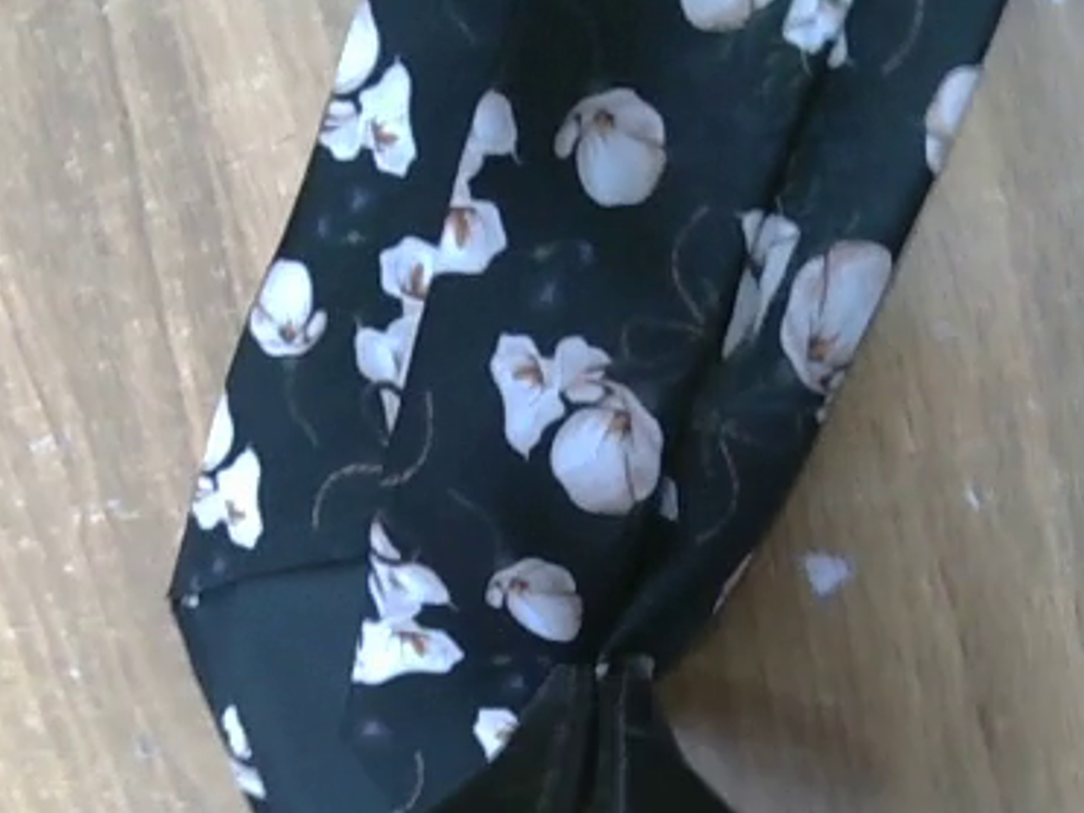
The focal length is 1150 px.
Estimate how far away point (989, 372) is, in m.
0.131
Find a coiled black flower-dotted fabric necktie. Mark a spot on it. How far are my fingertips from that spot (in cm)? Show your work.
Where the fingertips would meet: at (604, 694), depth ~ 14.9 cm
Coiled black flower-dotted fabric necktie: at (655, 80), depth ~ 12.3 cm
Ahead = object depth - fingertip depth = 12.3 - 14.9 = -2.6 cm
Right of the fingertips ~ 0.7 cm
Down from the fingertips ~ -6.9 cm
Distance = sqrt(ahead**2 + right**2 + down**2) = sqrt((-2.6)**2 + 0.7**2 + (-6.9)**2) = 7.4 cm
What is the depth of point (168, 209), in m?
0.157
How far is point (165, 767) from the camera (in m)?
0.181
